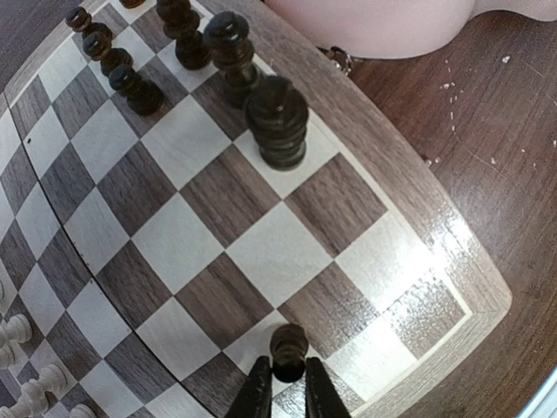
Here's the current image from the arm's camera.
To aim the arm at the checkered board seen at (159,252), jog it 2.1 in left and 1.1 in up.
The camera is separated from the checkered board seen at (159,252) by 4.5 in.
